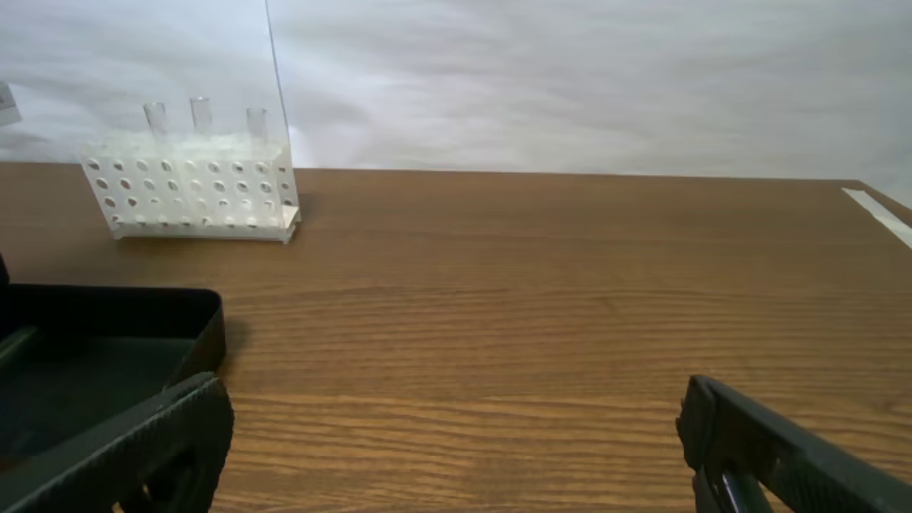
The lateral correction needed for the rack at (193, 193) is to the left.
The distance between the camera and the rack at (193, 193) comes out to 438 millimeters.
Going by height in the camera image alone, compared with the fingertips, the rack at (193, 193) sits higher.
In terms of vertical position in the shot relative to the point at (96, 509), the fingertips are further up.
